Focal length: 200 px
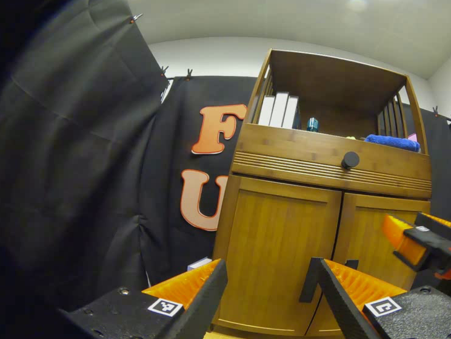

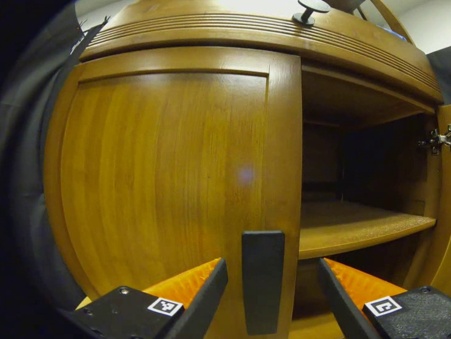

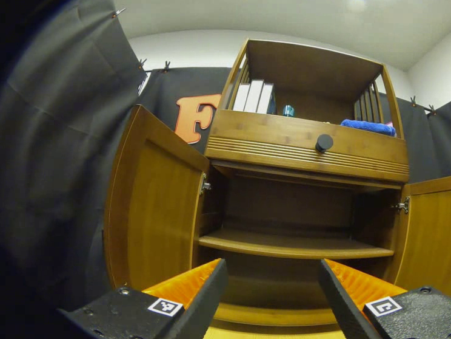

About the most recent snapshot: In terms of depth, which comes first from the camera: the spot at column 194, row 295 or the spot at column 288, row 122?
the spot at column 194, row 295
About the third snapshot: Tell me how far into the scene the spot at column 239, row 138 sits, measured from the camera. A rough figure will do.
218 millimetres
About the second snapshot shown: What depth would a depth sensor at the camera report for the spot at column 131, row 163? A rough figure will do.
160 millimetres
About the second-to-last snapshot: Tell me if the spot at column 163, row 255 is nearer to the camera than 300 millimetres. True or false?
true
